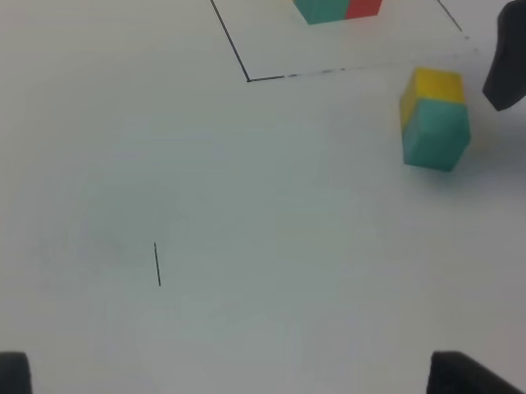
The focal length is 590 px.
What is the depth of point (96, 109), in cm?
50.2
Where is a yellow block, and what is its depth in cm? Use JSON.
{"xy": [435, 85], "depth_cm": 49.2}
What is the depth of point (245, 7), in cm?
60.2
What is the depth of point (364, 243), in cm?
44.2
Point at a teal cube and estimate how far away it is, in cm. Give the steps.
Position in the image: (435, 135)
Endpoints: (431, 169), (442, 101)
Size in the image = √((442 - 431)² + (169 - 101)²) = 69 px
Physical size ≈ 5.4 cm
Depth = focal length · physical size / size in the image = 590 · 5.4 / 69 = 46.2 cm
